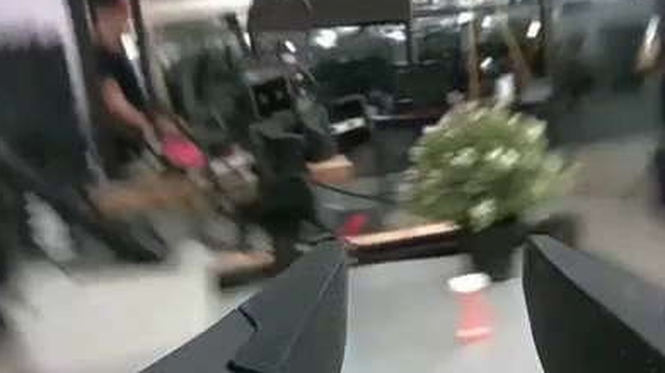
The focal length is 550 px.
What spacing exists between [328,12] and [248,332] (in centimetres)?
424.3

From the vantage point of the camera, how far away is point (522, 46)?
4.203m

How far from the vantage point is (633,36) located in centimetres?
410.3

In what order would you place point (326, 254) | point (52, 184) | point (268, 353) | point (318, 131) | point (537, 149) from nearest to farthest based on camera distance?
point (268, 353)
point (326, 254)
point (318, 131)
point (537, 149)
point (52, 184)

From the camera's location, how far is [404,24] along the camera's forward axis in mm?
4170

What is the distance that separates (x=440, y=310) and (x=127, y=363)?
1.074ft

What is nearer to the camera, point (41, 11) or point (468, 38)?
point (41, 11)

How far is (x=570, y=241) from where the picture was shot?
73.3 centimetres

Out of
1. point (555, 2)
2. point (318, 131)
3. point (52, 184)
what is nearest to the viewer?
point (318, 131)

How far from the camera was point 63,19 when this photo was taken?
303.8 cm

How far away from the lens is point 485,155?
0.596 meters

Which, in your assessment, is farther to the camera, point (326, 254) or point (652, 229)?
point (652, 229)

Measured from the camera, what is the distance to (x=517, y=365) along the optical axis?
47.6cm

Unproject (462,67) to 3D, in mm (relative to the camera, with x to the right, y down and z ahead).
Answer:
(1028, -936, 4247)

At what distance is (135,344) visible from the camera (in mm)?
587

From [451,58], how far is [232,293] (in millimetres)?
3832

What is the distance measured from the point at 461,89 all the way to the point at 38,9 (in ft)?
9.315

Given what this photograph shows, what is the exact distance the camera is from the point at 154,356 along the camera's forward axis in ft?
1.952

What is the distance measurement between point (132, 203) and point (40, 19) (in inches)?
71.24

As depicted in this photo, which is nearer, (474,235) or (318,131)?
(318,131)

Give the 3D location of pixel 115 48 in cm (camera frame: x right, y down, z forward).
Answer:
(-118.7, -76.6, 319.0)

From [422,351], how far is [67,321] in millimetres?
341

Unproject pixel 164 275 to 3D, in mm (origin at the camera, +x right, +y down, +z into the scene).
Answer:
(-199, 106, 697)
